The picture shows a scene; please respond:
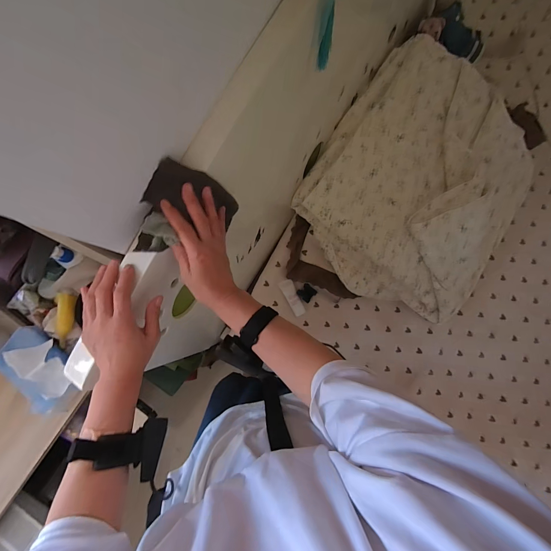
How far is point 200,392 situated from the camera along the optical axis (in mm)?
1010

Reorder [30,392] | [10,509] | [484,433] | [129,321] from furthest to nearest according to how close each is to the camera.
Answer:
[484,433], [10,509], [30,392], [129,321]

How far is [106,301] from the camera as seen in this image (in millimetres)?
366

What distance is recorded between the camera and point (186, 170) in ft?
1.199

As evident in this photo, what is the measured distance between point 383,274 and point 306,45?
509 mm

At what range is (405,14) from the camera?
753 millimetres

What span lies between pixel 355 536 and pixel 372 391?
11.8 centimetres

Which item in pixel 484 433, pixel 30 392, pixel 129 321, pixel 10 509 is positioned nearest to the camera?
pixel 129 321

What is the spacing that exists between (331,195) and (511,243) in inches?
22.33

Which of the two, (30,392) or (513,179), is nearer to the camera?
(30,392)

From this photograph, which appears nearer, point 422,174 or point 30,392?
point 30,392

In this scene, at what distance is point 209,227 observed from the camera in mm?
395

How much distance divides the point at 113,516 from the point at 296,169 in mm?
685

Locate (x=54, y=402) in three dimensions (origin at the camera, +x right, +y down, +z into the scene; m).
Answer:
(-0.432, 0.247, 0.557)

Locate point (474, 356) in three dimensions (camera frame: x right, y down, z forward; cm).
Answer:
(55.7, 22.6, 79.8)

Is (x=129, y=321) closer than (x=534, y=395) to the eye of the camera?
Yes

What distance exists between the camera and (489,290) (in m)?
0.811

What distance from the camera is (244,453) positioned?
1.282 ft

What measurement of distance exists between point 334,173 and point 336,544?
0.658 meters

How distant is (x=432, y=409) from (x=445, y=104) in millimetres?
792

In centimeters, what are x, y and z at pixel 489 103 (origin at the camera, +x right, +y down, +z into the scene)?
(52.9, -42.5, 70.4)

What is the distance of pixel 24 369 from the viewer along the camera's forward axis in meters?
0.554

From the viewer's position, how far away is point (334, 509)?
0.240 metres
